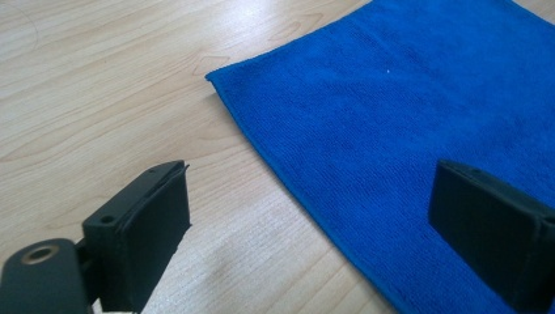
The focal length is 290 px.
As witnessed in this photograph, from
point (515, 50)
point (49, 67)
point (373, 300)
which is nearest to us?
point (373, 300)

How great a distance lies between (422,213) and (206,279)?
12.7 centimetres

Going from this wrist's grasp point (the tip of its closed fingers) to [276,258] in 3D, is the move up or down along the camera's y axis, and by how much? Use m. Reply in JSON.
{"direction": "down", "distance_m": 0.046}

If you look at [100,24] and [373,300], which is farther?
[100,24]

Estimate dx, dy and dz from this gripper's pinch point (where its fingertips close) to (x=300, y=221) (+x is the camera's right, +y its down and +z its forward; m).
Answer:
(0.003, 0.029, 0.048)

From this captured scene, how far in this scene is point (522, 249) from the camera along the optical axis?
0.07 metres

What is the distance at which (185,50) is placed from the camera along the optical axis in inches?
8.62

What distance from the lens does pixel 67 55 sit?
0.674 ft

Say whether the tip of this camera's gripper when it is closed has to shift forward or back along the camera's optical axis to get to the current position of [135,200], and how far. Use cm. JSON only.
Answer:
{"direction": "back", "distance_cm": 4.5}

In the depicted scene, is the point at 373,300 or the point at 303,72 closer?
the point at 373,300

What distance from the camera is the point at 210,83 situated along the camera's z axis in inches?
8.07

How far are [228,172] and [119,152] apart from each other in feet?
0.22

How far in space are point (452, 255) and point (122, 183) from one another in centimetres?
19.1

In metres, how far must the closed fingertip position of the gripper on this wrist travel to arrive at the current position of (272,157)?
0.07

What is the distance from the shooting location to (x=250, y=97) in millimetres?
196

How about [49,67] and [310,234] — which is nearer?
[310,234]

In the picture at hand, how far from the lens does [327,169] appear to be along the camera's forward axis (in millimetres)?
177

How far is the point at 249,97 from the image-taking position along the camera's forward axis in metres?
0.20

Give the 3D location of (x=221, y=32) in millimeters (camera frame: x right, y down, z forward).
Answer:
(-46, -103, 233)

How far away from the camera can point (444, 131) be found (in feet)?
0.65

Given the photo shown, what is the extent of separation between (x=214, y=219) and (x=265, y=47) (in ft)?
0.47

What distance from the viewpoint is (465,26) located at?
0.851 feet

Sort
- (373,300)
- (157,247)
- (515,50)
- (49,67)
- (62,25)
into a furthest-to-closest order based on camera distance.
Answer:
1. (515,50)
2. (62,25)
3. (49,67)
4. (373,300)
5. (157,247)

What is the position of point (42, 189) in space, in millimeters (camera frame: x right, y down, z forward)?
(-131, 18, 157)

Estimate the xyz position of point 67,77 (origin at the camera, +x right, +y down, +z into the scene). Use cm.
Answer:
(-14.6, -5.5, 19.6)

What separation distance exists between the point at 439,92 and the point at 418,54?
4.2 centimetres

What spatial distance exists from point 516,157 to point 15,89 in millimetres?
340
